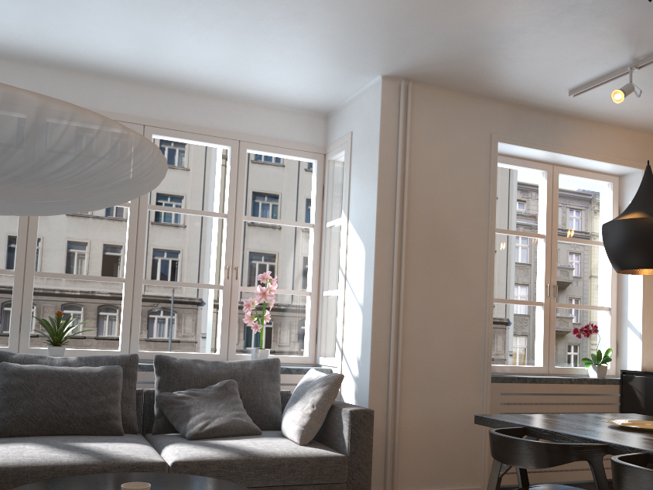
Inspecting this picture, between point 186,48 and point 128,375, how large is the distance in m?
2.04

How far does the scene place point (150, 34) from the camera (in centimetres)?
421

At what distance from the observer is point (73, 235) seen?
56.9m

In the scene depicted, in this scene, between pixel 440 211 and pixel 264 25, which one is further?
pixel 440 211

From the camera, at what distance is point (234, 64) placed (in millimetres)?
4592

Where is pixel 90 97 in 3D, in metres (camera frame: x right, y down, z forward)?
(-1.62, -1.01, 4.84)

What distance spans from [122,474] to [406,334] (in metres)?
2.32

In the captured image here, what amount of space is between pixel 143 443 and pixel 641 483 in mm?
2548

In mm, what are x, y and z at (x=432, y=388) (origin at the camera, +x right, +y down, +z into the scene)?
(711, 963, 4533)

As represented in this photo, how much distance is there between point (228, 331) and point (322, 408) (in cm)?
141

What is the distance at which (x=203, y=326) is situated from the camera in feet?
185

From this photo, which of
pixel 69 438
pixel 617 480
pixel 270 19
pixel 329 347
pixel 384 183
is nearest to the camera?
pixel 617 480

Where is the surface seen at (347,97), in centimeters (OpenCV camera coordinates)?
(15, -107, 509)

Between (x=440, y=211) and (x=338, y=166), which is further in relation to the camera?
(x=338, y=166)

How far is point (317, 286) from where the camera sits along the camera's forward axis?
5.31m

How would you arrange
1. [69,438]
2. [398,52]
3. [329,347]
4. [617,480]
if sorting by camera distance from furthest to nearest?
[329,347]
[398,52]
[69,438]
[617,480]

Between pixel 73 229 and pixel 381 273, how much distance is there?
186 ft

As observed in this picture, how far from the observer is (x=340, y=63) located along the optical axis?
4477 mm

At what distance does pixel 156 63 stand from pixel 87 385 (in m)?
2.15

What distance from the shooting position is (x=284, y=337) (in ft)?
178

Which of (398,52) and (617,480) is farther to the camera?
(398,52)

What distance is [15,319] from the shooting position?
177 inches

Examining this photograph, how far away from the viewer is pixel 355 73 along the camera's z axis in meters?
4.62
